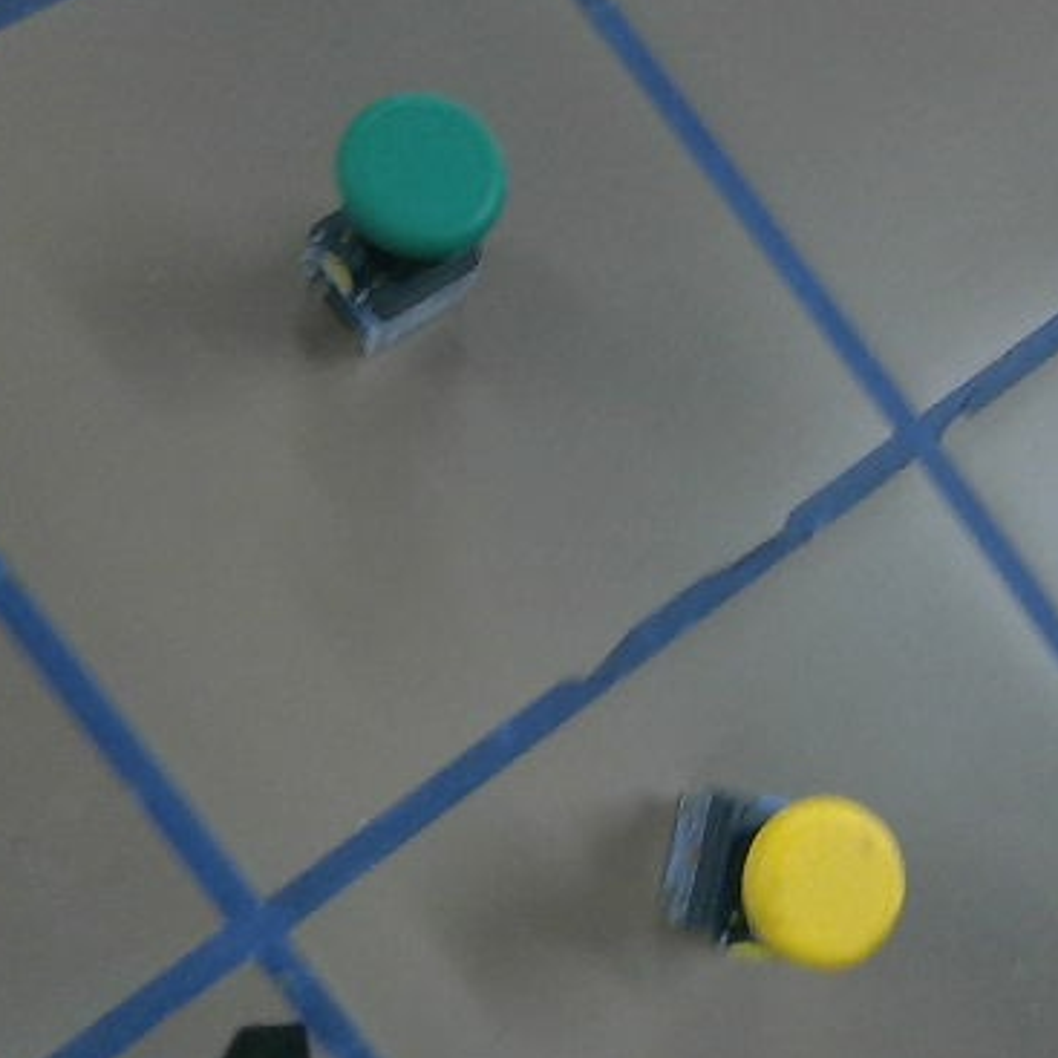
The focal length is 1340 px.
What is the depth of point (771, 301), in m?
0.397
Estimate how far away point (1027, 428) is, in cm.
41.5
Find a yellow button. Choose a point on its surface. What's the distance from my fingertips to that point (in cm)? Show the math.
Where the fingertips would meet: at (710, 1051), depth ≈ 16.0 cm
Yellow button: at (825, 874), depth ≈ 29.5 cm
Ahead = object depth − fingertip depth = 29.5 − 16.0 = 13.5 cm
Right of the fingertips ≈ 3.6 cm
Down from the fingertips ≈ 1.0 cm
Straight-line distance = √(ahead² + right² + down²) = √(13.5² + 3.6² + 1.0²) = 14.0 cm
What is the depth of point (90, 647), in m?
0.333
